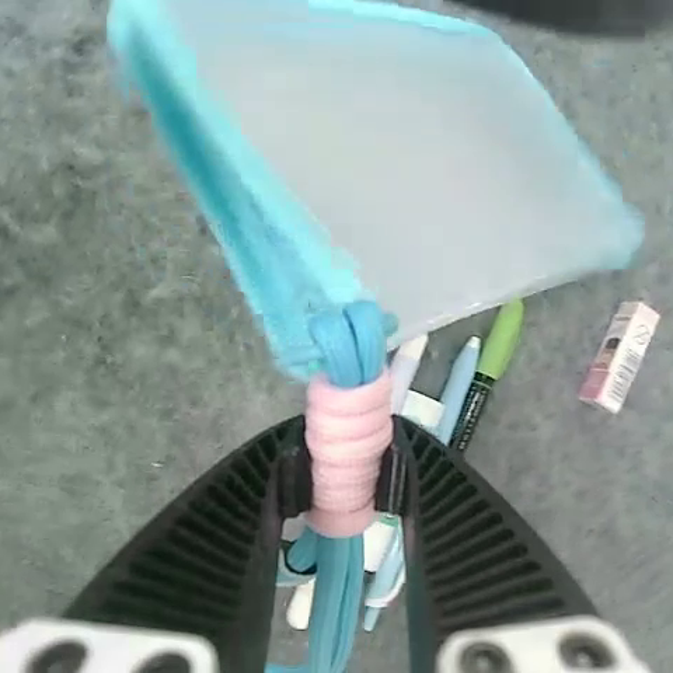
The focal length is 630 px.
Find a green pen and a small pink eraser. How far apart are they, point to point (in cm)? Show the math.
Green pen: pixel (505, 332), depth ≈ 31.6 cm
Small pink eraser: pixel (604, 389), depth ≈ 33.2 cm
Offset across the image ≈ 6.2 cm
Depth offset = 33.2 - 31.6 = 1.6 cm
Straight-line distance = √(offset across the image² + depth offset²) = √(6.2² + 1.6²) = 6.4 cm
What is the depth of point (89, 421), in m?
0.254
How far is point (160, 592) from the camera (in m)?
0.084
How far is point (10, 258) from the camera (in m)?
0.244
